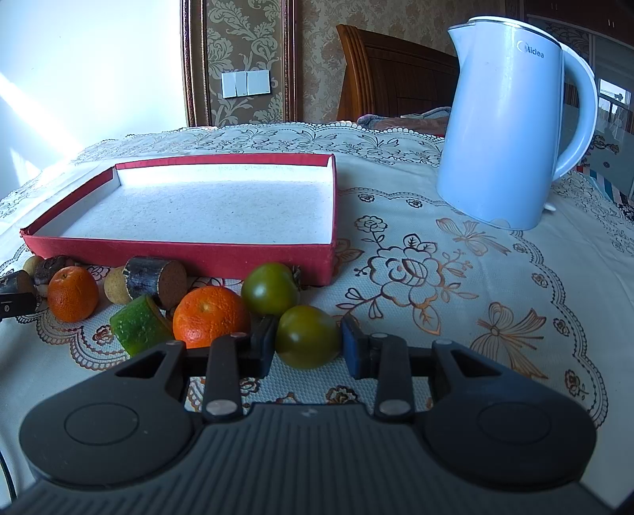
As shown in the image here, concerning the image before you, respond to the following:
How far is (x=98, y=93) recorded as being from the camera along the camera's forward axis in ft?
2.204

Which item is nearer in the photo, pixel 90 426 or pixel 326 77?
pixel 90 426

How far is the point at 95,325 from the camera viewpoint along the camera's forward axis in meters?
0.166

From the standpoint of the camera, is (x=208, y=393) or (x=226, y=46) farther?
(x=226, y=46)

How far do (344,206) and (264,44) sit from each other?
882 mm

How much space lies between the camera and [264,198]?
1.014 ft

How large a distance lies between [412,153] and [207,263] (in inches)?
16.54

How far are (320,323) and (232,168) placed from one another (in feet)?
0.901

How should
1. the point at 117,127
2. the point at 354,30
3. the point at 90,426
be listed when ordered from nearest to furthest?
the point at 90,426 < the point at 117,127 < the point at 354,30

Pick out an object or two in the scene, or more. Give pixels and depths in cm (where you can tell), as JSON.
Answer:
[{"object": "green tomato", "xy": [307, 337], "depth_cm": 12.2}, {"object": "pale blue kettle", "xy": [507, 123], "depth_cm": 22.8}, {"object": "lace-patterned tabletop", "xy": [456, 277]}]

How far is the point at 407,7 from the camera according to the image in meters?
1.082

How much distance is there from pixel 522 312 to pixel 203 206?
0.310 m

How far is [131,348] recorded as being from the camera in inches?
5.19

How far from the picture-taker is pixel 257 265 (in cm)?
19.2

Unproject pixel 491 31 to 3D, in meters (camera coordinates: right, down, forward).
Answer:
(0.186, -0.222, 0.190)

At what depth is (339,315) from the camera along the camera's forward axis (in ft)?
0.590

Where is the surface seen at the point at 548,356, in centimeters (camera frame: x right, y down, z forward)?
(15.6, 6.9, 13.5)

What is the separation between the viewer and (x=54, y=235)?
24.8 centimetres
